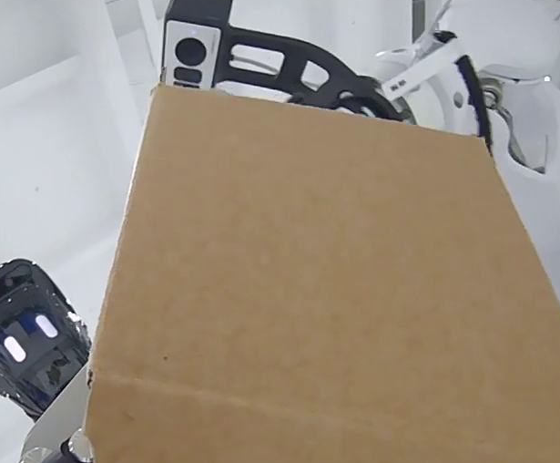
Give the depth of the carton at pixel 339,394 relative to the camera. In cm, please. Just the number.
5.5
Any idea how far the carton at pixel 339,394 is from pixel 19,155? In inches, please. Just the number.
161.4
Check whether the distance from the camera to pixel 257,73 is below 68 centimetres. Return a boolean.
true
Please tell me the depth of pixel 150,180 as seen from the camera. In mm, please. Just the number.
74
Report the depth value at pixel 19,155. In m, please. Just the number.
3.423
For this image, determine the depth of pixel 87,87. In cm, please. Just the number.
368.9
